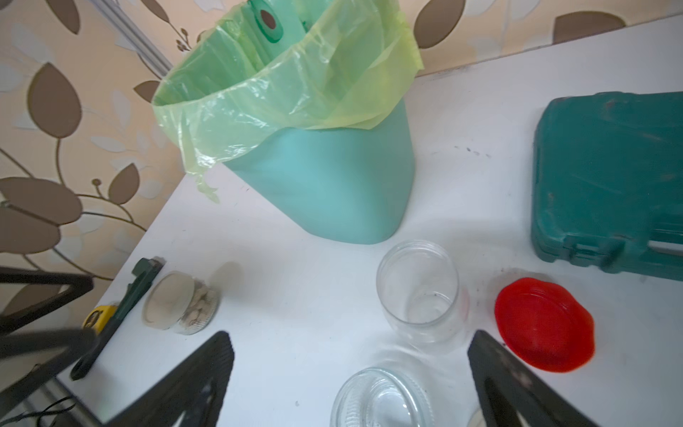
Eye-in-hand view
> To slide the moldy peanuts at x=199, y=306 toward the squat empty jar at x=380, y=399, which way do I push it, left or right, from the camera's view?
Right.
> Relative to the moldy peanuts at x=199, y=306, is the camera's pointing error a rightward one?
Yes.
